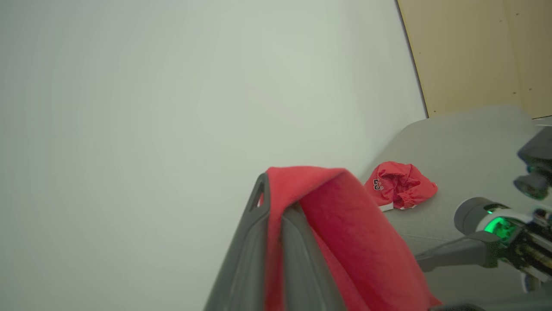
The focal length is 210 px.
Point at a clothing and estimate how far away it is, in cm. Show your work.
Pixel: (399, 188)
Opposite edges: (382, 162), (414, 205)
Size in pixels = √((414 - 382)² + (205 - 162)²) = 54 px
Real size ≈ 13.5 cm
Distance from the camera = focal length · real size / size in pixels = 210 · 13.5 / 54 = 52.5 cm
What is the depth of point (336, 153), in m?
0.846
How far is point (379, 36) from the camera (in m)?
1.262
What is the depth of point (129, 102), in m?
0.418
